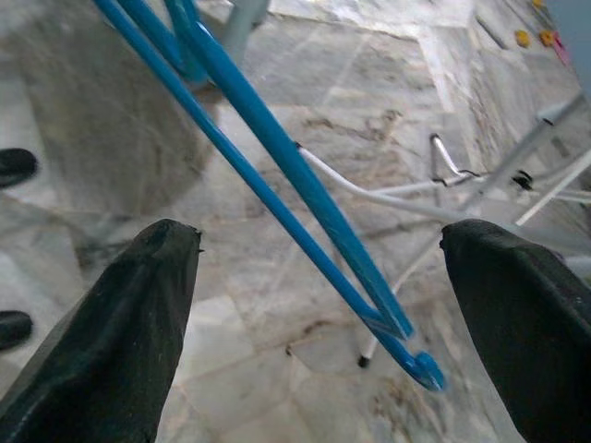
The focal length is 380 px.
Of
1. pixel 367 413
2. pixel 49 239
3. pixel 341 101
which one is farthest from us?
pixel 341 101

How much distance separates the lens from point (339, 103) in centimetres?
114.3

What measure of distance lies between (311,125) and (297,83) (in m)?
0.132

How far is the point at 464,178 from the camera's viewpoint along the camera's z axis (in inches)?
42.08

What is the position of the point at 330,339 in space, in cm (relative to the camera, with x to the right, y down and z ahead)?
(9.0, 30.7, 94.2)

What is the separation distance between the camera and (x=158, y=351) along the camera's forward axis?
0.236 feet

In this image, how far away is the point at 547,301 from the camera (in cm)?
6.3

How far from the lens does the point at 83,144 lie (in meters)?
0.810

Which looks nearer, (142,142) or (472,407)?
(142,142)

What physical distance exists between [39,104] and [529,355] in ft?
3.195

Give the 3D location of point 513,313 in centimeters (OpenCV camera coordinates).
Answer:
(4.2, 1.8, 7.1)

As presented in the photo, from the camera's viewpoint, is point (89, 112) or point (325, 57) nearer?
point (89, 112)

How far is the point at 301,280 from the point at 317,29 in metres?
0.788

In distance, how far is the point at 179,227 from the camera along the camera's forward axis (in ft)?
0.293

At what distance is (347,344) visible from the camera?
960mm

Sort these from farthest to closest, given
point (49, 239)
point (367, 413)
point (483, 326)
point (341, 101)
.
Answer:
point (341, 101) > point (367, 413) > point (49, 239) > point (483, 326)

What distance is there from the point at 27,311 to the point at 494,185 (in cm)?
88.8

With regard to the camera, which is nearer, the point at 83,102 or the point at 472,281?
the point at 472,281

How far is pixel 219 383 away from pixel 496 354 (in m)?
0.833

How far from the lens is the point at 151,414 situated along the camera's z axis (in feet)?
0.232

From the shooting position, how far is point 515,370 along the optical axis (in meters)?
0.072

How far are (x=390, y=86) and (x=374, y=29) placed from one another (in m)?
0.218

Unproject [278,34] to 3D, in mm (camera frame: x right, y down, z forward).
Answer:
(-48, -543, 1101)
